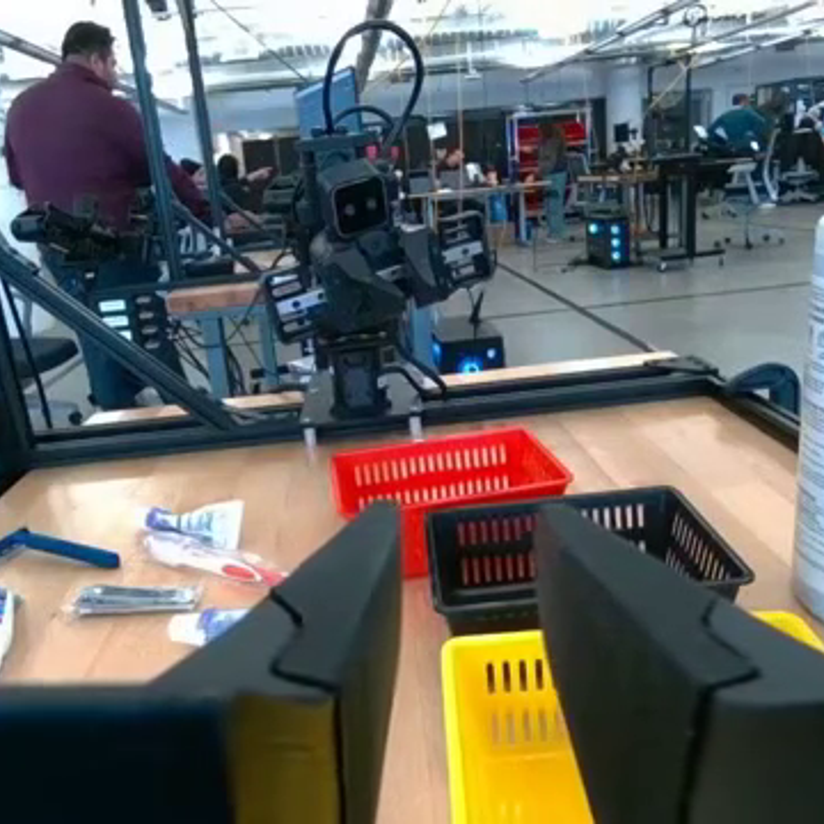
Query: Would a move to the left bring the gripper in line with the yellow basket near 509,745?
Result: No.
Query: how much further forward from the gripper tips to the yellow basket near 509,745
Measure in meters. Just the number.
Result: 0.161
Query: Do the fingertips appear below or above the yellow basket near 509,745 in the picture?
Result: Above.
